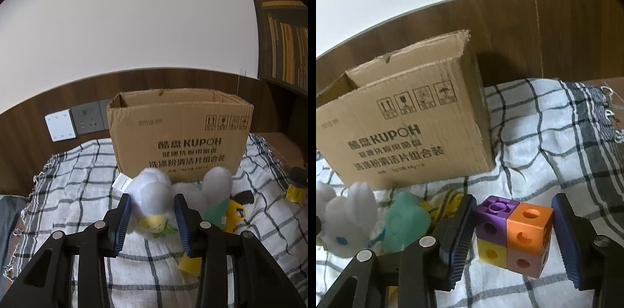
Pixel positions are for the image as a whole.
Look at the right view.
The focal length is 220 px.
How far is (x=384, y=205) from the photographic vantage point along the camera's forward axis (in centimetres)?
28.5

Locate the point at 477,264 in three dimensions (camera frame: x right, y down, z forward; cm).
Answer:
(0.3, 10.5, 19.2)

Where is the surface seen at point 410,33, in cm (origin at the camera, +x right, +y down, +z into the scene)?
(-11.4, -20.7, 33.7)

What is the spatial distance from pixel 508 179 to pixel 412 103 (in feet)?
0.441

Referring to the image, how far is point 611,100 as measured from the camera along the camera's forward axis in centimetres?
33.0

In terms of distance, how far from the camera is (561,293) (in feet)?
0.492

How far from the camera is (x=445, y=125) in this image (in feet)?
0.732

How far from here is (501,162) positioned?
0.878 feet

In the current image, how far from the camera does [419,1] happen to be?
1.087ft

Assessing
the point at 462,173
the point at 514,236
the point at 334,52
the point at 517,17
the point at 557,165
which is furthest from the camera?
the point at 334,52

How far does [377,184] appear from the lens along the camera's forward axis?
0.968 feet

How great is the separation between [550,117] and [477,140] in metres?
0.138

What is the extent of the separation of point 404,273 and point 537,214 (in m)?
0.069

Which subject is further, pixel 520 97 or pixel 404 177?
pixel 520 97

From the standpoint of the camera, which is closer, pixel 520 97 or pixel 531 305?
pixel 531 305

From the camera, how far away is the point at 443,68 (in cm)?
18.1

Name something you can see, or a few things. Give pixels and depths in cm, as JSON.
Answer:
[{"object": "four-coloured plastic block cube", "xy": [514, 237], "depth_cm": 10.1}]

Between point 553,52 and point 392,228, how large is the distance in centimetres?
39.0
